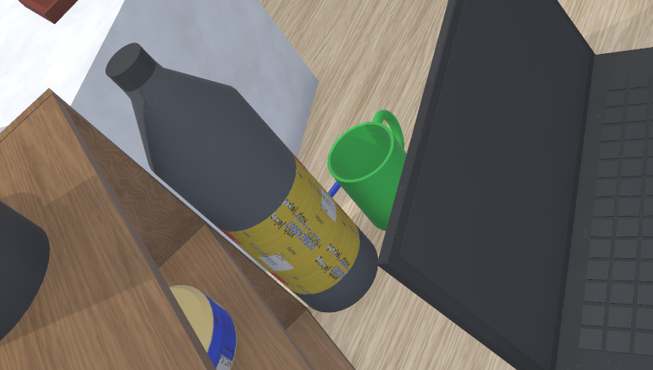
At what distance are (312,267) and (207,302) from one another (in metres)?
0.157

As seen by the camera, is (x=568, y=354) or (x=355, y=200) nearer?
(x=568, y=354)

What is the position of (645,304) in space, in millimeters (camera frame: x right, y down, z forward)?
(234, 87, 503)

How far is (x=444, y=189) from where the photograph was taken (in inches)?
17.51

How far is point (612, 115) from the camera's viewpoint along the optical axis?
0.608 meters

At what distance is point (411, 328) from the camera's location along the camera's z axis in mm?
602

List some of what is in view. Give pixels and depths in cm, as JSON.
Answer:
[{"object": "bottle", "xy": [246, 181], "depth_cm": 51.1}, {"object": "mug", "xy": [366, 157], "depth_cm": 68.0}]

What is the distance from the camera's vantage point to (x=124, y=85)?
46.3cm

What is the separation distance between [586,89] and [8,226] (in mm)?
507

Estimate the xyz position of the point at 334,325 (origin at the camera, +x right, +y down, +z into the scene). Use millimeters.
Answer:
(8, 132, 644)

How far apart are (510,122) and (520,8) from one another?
0.108m

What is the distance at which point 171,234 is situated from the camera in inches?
21.06

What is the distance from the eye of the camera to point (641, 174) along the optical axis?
56.3 cm

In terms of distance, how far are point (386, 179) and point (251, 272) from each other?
0.477ft

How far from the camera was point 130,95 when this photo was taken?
47.1 centimetres

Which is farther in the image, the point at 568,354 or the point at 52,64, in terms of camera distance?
the point at 52,64

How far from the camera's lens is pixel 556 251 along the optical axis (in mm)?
539

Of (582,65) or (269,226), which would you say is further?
(582,65)
